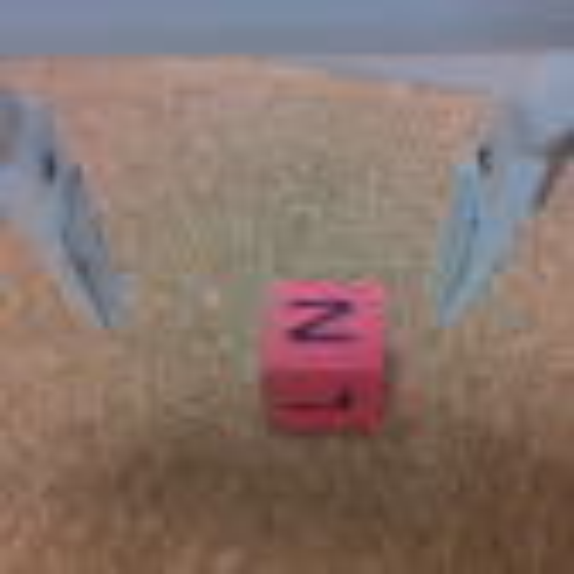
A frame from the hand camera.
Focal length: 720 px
- How much larger is the depth of the spot at pixel <399, 181> than that of the spot at pixel <433, 550>? (Unit: millimetres) Tell me briefly.
- About 98 mm.
- which one is more distant the spot at pixel <351, 297> or the spot at pixel <249, 174>
Tell me briefly.
- Looks like the spot at pixel <249, 174>.
- Estimate how far from the lens the spot at pixel <372, 331> is. (Unit: millimetres) Tell me briefly.
- The depth is 208 mm.
- Between the spot at pixel <433, 550> and the spot at pixel <351, 297>, how far is it? (Unit: millimetres) Tell me briefly.
- About 76 mm apart.
